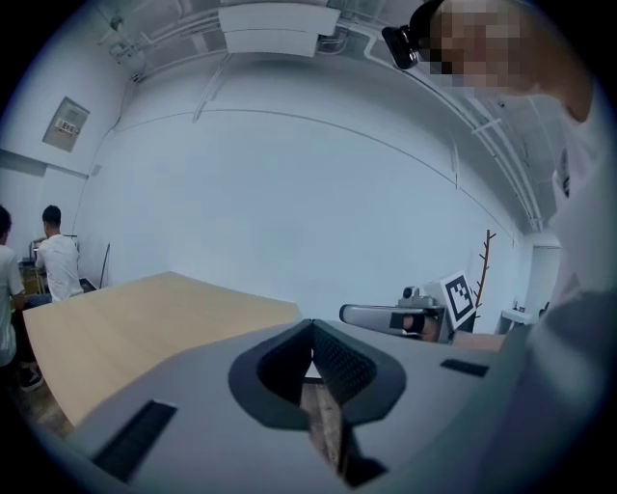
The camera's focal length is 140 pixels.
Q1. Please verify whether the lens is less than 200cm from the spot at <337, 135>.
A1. Yes

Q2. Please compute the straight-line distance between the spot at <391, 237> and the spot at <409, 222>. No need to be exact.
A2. Around 22cm

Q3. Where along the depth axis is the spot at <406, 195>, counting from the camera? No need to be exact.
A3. Around 100cm

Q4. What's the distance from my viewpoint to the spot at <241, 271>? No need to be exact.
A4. Around 90cm

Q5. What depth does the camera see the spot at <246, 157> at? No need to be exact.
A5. Around 86cm

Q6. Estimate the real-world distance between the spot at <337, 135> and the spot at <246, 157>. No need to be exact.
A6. Around 68cm

